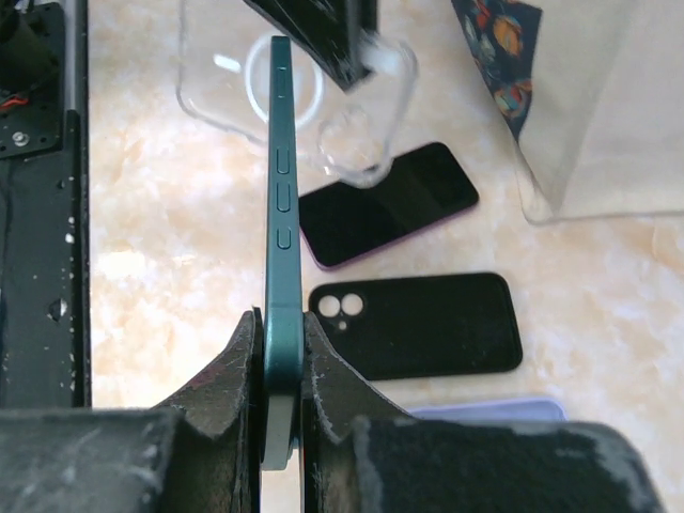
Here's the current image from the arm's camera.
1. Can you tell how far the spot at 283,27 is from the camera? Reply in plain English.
The depth of the spot at 283,27 is 0.230 m.
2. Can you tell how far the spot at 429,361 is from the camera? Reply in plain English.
The depth of the spot at 429,361 is 0.343 m.
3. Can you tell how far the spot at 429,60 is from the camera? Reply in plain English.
The depth of the spot at 429,60 is 0.455 m.
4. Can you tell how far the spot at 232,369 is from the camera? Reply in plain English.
The depth of the spot at 232,369 is 0.094 m.
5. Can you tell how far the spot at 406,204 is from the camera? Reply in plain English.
The depth of the spot at 406,204 is 0.389 m.
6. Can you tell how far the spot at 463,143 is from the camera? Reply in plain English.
The depth of the spot at 463,143 is 0.419 m.
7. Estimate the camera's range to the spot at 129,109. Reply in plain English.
The spot at 129,109 has a depth from the camera of 0.441 m.
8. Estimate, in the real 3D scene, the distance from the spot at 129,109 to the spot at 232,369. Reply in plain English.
The straight-line distance between the spot at 129,109 and the spot at 232,369 is 0.430 m.
